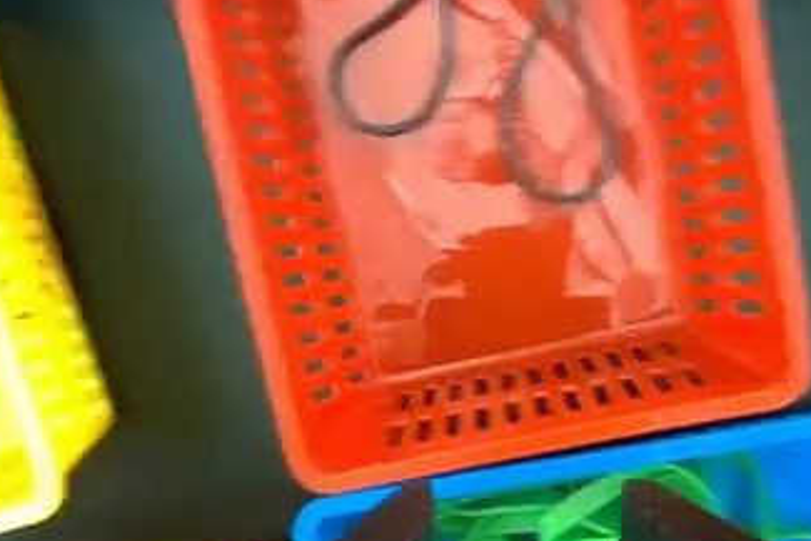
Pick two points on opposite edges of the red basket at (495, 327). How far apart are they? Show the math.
Physical size ≈ 11.5 cm
Opposite edges: (228, 220), (776, 121)
Size in pixels = √((776 − 228)² + (220 − 121)²) = 557 px
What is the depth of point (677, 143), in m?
0.203
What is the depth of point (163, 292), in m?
0.237
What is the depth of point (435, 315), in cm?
22.7
